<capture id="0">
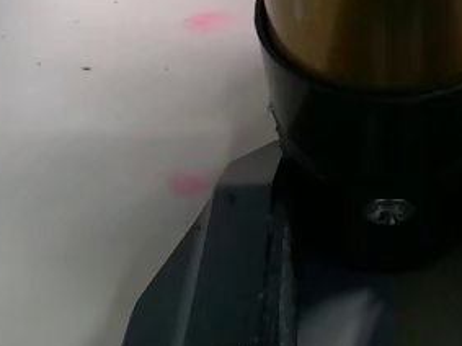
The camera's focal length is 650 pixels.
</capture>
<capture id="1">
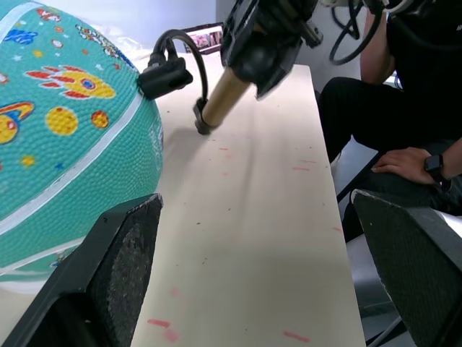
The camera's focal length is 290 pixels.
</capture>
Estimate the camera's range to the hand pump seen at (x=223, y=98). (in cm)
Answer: 30.1 cm
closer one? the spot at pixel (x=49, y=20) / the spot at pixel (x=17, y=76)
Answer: the spot at pixel (x=17, y=76)
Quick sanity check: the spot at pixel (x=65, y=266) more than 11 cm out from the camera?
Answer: no
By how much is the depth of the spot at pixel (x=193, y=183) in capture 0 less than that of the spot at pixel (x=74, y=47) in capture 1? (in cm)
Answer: 4.3 cm
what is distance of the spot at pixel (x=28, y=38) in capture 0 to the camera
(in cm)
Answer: 12.8 cm
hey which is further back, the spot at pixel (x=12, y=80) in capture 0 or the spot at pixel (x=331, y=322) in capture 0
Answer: the spot at pixel (x=12, y=80) in capture 0
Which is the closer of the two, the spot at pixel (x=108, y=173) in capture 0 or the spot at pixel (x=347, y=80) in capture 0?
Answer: the spot at pixel (x=347, y=80) in capture 0
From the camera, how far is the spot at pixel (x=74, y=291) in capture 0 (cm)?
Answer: 9.7 cm
